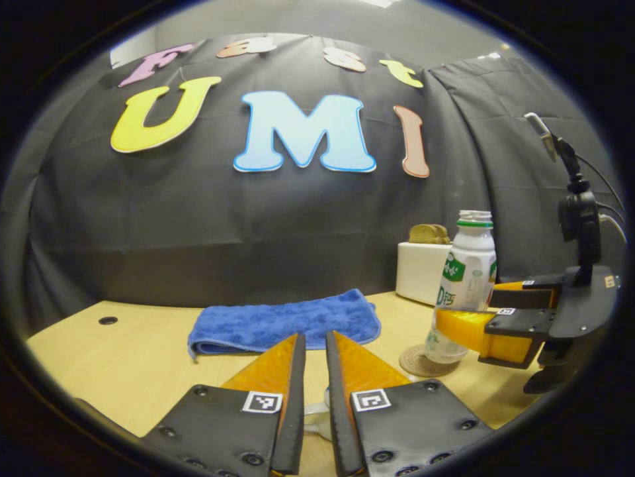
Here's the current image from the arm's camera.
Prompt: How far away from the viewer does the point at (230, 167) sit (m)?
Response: ~0.479 meters

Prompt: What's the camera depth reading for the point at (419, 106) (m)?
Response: ~0.600 meters

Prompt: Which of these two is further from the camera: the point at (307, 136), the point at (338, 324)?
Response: the point at (307, 136)

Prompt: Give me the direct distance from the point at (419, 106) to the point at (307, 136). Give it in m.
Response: ~0.515 meters

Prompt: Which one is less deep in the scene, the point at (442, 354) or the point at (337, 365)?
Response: the point at (337, 365)

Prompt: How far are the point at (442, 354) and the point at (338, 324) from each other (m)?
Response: ~0.203 meters

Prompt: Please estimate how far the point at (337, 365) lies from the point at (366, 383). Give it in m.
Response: ~0.025 meters

